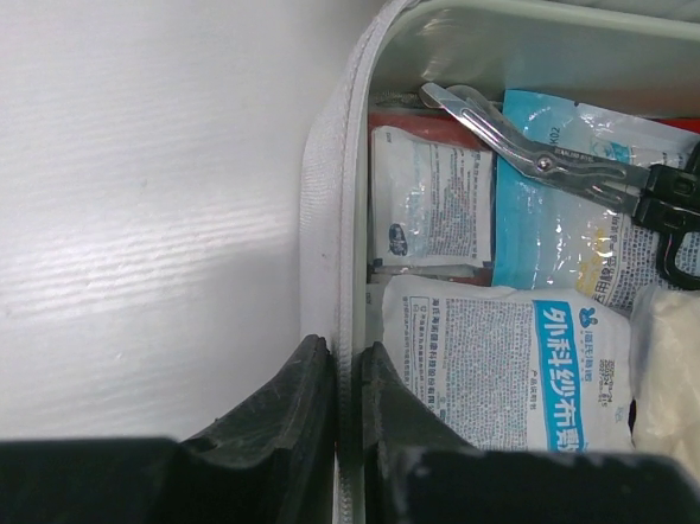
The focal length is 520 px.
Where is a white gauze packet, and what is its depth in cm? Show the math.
Position in the image: (432, 178)
Opposite edges: (431, 142), (431, 264)
Size in the image = 264 - 142 = 122 px
True size: about 4.4 cm
Distance = focal length * true size / size in the image = 520 * 4.4 / 122 = 18.8 cm
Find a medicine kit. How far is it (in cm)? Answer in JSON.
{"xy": [554, 77], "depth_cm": 19.0}
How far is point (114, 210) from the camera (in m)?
0.194
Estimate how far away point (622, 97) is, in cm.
20.3
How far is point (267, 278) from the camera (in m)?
0.208
